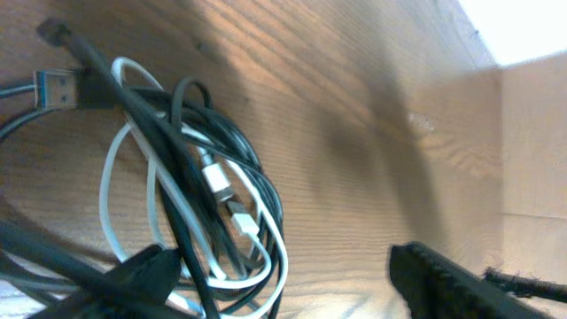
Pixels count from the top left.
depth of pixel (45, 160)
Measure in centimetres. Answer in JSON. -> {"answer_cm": 13.6}
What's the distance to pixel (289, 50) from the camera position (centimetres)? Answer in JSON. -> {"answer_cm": 24.8}
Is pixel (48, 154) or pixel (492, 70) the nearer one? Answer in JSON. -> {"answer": "pixel (48, 154)"}
